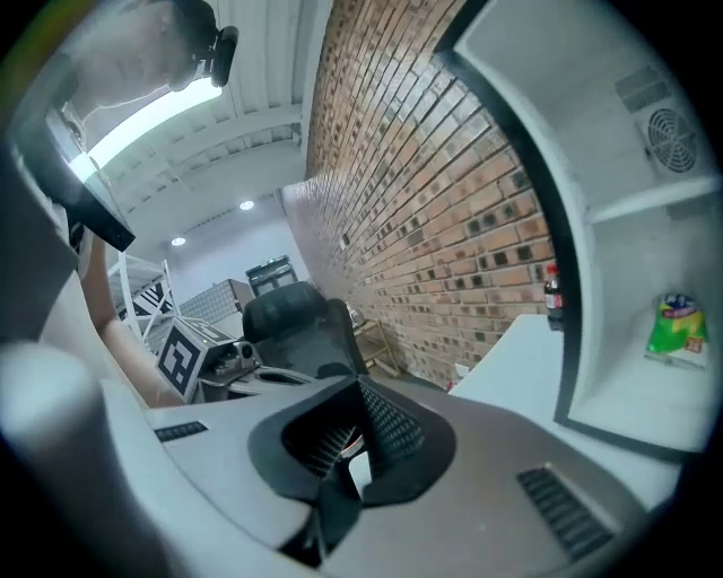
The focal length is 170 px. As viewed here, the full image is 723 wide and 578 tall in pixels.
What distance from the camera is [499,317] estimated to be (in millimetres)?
472

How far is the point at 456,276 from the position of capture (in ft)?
1.91

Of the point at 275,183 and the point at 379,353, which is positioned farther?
the point at 275,183

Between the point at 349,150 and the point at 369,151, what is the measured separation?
20.5 cm

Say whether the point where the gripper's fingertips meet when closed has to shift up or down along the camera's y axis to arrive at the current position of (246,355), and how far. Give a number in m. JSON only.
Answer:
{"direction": "down", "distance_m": 0.026}

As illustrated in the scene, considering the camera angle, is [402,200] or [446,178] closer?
[446,178]

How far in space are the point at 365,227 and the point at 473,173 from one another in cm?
72.9

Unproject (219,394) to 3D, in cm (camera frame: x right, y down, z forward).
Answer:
(-13.9, 10.4, 12.5)

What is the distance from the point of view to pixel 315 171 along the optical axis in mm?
1350

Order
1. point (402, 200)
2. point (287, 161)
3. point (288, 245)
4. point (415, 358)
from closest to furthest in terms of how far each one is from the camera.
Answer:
1. point (402, 200)
2. point (415, 358)
3. point (287, 161)
4. point (288, 245)

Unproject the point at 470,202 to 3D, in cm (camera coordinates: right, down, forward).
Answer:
(32.1, -25.5, 41.5)

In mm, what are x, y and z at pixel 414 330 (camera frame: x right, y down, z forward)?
(336, 251, 1025)

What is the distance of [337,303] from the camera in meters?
0.74

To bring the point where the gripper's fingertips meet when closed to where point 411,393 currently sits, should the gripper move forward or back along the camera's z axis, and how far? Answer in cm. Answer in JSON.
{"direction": "back", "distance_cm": 3.1}

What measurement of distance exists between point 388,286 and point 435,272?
1.445ft

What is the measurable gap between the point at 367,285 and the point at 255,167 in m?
1.71

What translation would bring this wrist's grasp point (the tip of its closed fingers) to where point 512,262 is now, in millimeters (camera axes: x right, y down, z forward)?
(425, -129, 269)

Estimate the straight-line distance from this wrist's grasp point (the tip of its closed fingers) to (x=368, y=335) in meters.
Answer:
1.54

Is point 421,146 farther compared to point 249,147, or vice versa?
point 249,147

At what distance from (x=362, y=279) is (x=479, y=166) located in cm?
117.8

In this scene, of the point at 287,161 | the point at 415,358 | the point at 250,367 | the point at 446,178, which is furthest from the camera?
the point at 287,161

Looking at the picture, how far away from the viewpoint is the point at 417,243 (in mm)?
700

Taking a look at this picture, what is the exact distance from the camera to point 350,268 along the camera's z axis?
1590mm

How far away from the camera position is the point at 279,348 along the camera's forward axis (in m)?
0.63

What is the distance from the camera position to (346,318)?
2.378 feet

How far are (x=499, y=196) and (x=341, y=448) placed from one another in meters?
0.56

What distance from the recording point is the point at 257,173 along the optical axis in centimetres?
146.0
